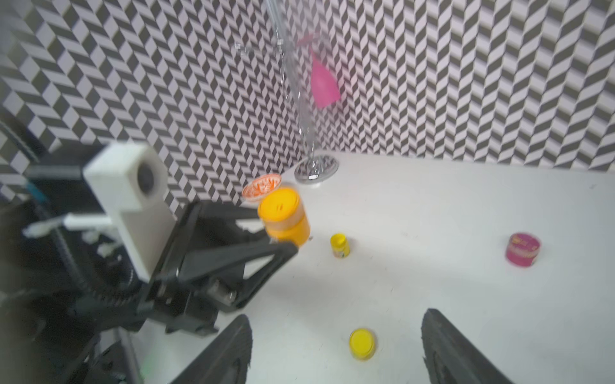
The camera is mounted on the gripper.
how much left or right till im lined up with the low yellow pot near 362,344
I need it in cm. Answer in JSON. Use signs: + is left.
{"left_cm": -4.7}
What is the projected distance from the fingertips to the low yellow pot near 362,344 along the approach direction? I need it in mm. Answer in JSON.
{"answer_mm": 105}
